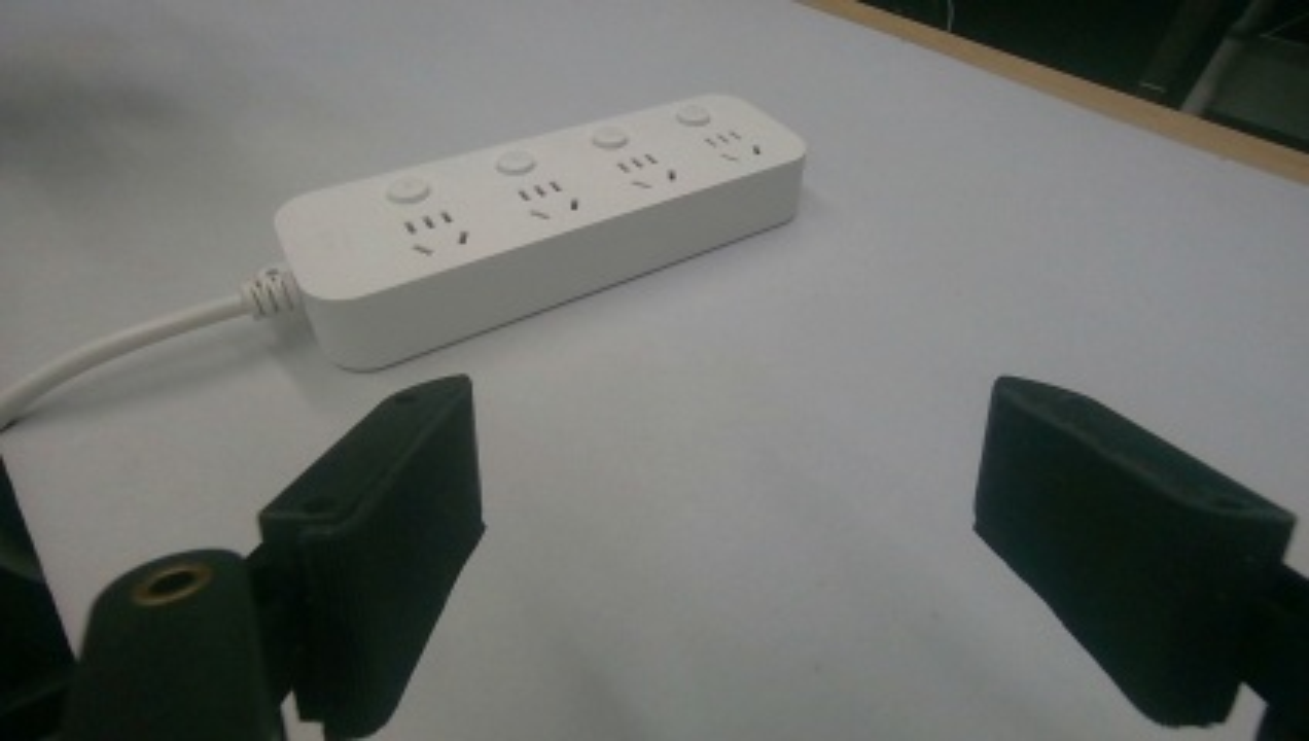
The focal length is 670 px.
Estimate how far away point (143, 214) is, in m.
0.280
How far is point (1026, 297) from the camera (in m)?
0.274
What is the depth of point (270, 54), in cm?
39.7
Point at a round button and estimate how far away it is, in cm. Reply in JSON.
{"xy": [517, 162], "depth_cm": 26.2}
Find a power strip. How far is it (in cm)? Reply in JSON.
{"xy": [439, 248], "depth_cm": 22.3}
